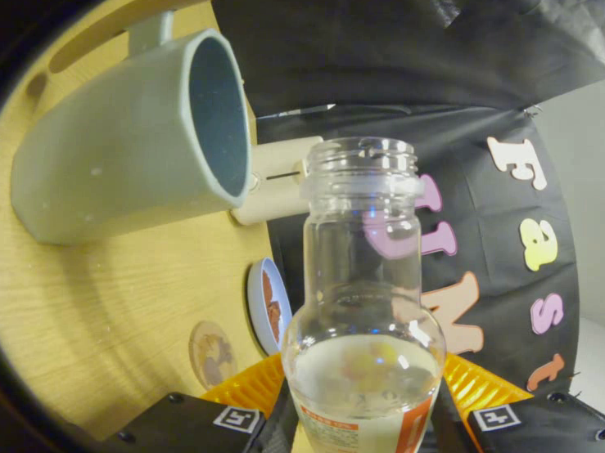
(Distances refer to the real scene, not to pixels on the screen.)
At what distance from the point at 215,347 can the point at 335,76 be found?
2.636ft

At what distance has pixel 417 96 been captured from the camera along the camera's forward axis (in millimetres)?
832

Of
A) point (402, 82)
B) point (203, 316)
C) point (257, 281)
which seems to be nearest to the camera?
point (203, 316)

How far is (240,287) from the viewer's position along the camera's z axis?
0.35 m

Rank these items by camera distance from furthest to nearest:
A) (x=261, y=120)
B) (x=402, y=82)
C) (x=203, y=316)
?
(x=261, y=120)
(x=402, y=82)
(x=203, y=316)

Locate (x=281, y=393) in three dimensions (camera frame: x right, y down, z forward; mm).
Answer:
(-14, 78, 91)

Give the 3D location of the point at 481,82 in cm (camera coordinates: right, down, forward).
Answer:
(61.5, -65.4, 70.1)

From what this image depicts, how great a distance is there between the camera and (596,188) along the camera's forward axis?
723 millimetres

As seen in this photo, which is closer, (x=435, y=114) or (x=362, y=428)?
(x=362, y=428)

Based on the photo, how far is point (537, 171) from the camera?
0.91 m

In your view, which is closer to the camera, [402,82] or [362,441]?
[362,441]

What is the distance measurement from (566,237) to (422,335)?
1430mm

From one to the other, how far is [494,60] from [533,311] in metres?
1.14

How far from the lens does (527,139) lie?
0.95m

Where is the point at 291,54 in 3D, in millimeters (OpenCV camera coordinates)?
(-64, -500, 552)

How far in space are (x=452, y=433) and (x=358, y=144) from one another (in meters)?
0.12

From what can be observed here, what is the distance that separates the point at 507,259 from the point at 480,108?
0.81m

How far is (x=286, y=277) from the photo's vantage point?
810 millimetres

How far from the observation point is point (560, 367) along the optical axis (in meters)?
0.66

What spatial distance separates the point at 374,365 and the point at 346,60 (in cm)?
79.3

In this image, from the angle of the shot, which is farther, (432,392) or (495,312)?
(495,312)

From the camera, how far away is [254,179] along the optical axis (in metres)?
0.40

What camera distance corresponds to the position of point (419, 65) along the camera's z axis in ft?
2.08
